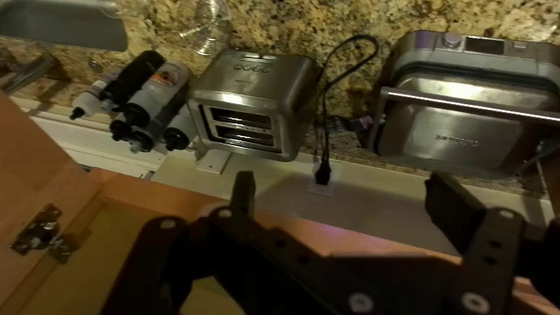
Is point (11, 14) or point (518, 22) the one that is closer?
point (518, 22)

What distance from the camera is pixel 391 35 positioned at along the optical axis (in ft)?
2.213

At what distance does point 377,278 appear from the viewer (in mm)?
88

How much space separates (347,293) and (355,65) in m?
0.738

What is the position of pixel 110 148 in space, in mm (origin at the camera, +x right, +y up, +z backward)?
(-519, 28, -968)

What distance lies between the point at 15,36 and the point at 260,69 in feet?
3.005

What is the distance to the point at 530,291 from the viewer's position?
310 mm

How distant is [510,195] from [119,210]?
2.698ft

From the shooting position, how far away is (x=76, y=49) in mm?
1002

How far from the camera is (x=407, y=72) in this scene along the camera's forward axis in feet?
2.017

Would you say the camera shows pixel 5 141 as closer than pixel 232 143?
Yes

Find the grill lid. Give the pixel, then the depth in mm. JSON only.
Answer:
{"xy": [451, 124], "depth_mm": 609}

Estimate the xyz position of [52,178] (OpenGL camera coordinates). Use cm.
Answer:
(-26.3, -2.4, -36.8)

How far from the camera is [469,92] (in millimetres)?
576

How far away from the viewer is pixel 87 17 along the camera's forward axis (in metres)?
1.119

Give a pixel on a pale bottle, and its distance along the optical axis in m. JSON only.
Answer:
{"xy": [154, 91], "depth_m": 0.828}

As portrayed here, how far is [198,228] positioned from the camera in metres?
0.116

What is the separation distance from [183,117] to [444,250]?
0.687 metres

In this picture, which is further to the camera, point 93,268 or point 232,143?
point 232,143

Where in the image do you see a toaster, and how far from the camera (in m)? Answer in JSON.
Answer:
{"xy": [258, 88], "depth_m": 0.693}
